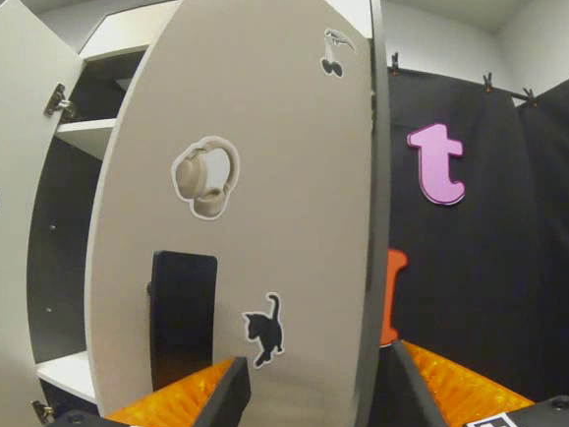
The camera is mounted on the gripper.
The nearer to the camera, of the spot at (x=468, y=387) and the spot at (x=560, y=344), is the spot at (x=468, y=387).
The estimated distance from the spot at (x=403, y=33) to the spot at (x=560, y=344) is 192.5 cm.
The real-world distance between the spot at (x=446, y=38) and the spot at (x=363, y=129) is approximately 187.4 cm.
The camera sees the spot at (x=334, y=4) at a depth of 41.3 cm.
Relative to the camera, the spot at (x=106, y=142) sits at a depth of 47.2 cm.
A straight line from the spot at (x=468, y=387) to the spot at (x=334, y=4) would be 57.4 cm long.
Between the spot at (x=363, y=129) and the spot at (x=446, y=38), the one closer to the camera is the spot at (x=363, y=129).
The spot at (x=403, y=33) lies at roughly 150.3 cm from the camera.
